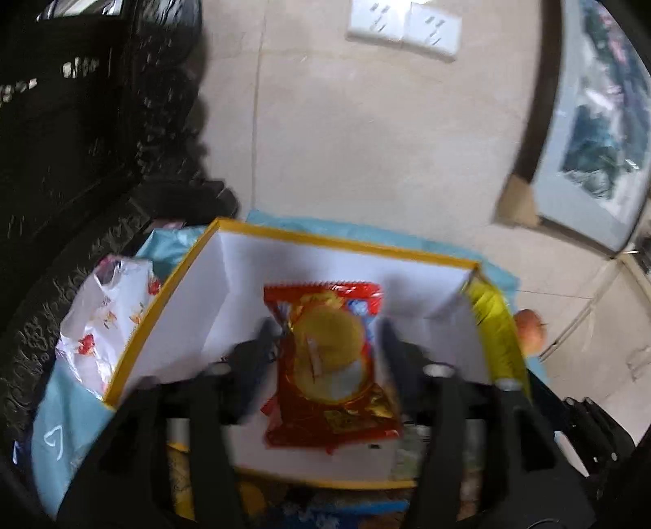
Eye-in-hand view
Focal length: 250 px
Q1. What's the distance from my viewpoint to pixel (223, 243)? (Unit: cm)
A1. 28.7 cm from the camera.

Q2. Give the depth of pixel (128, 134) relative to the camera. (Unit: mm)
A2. Around 275 mm.

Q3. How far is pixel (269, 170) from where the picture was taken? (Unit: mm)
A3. Maybe 413 mm.

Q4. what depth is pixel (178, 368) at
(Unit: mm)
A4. It's 200 mm away.

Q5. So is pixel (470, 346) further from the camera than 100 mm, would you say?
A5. Yes

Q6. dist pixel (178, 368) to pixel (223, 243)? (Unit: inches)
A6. They're about 6.2 in apart.

